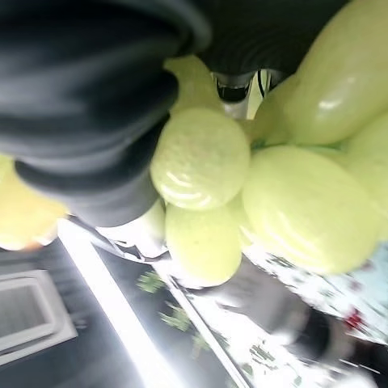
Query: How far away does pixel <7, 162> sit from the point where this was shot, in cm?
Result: Its depth is about 10 cm.
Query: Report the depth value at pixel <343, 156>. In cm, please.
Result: About 7 cm from the camera.
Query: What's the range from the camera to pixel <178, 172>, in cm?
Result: Maybe 7 cm.
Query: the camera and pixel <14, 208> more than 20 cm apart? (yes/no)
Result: no
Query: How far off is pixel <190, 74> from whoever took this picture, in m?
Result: Estimated at 0.09 m.
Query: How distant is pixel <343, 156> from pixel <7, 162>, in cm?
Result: The distance is about 12 cm.
